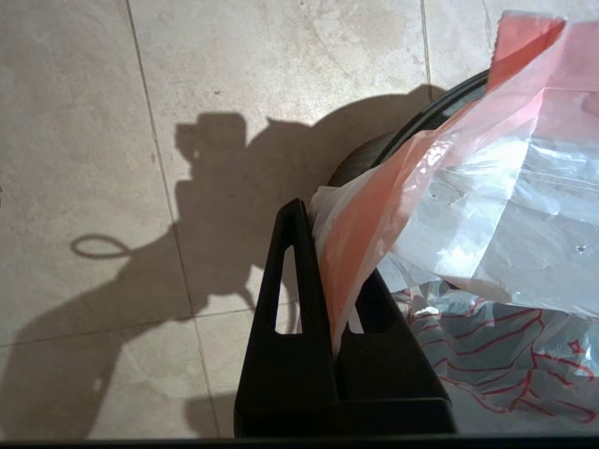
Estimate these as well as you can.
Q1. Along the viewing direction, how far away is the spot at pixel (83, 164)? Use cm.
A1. 44.3

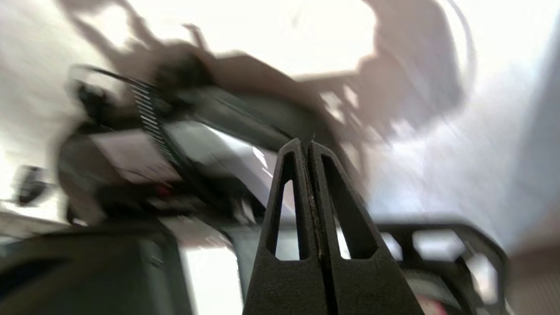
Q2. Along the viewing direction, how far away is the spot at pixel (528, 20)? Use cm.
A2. 50.4

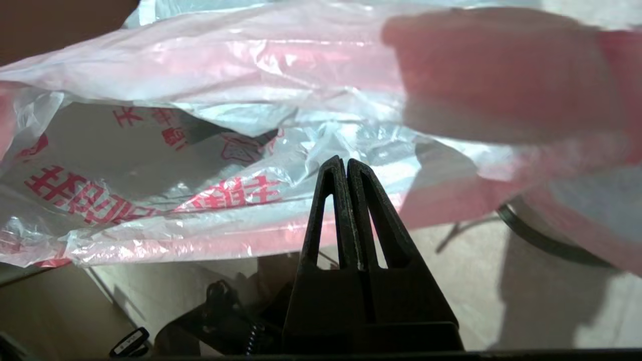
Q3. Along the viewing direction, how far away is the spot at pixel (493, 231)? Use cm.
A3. 45.8

